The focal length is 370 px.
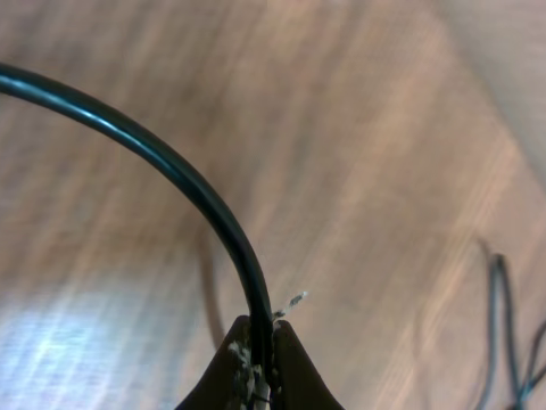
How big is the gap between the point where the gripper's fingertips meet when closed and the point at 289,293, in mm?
57

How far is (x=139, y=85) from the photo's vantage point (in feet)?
0.324

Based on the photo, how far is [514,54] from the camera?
0.580ft

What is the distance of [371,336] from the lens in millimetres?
194

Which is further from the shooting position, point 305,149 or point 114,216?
point 305,149

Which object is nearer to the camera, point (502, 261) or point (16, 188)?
point (16, 188)

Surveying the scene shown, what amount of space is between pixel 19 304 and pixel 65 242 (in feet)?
0.065

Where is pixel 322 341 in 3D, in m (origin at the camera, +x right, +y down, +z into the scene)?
(0.023, 0.063, 0.172)

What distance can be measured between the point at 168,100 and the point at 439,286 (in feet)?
0.633

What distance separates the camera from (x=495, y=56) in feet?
0.600

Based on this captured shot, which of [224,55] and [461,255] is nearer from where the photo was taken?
[224,55]

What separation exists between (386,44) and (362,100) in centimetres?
2.4

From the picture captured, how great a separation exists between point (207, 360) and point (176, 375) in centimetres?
1.2

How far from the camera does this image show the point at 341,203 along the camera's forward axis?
15.5 centimetres

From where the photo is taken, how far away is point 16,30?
0.266 feet

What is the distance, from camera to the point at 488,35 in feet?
0.568

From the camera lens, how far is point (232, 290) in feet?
0.439

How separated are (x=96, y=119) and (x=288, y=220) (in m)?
0.081

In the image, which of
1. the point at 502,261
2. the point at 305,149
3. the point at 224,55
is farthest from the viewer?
the point at 502,261

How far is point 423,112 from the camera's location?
0.561ft

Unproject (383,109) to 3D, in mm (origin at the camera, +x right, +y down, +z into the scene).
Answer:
(46, -40, 155)

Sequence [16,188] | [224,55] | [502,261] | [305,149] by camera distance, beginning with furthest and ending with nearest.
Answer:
[502,261], [305,149], [224,55], [16,188]

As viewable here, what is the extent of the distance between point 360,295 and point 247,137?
0.332 ft

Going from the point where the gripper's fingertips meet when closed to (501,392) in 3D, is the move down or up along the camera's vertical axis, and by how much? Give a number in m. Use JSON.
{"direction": "down", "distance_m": 0.142}

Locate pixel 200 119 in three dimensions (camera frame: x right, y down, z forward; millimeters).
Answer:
(-22, -26, 111)

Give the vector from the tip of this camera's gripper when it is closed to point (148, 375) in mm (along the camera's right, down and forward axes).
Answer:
(-40, 23, 28)

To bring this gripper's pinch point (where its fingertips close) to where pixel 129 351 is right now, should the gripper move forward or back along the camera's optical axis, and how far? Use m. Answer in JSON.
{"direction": "forward", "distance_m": 0.021}
